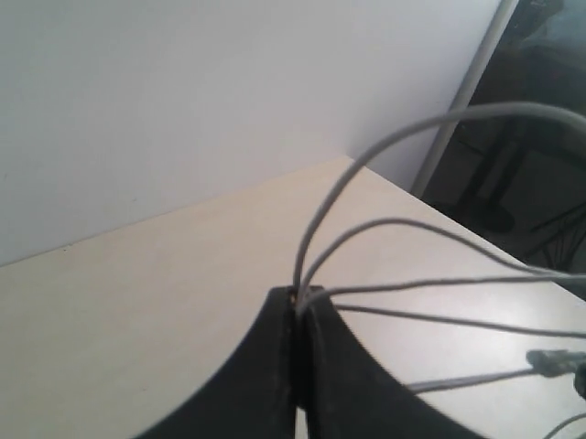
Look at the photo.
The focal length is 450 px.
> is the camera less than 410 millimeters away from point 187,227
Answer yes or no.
no
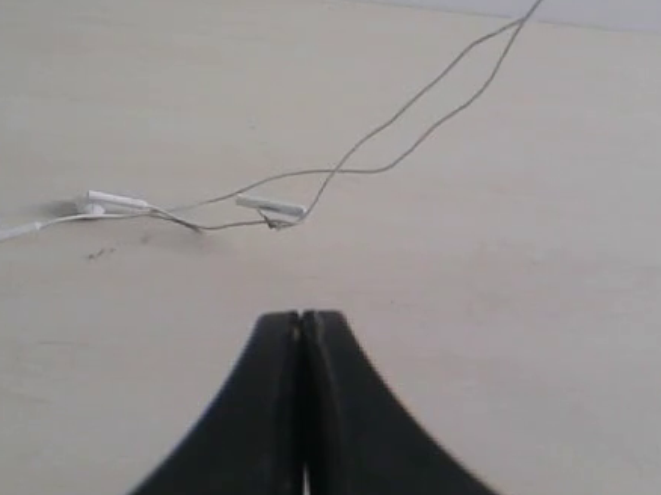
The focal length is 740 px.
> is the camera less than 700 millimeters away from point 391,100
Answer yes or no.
yes
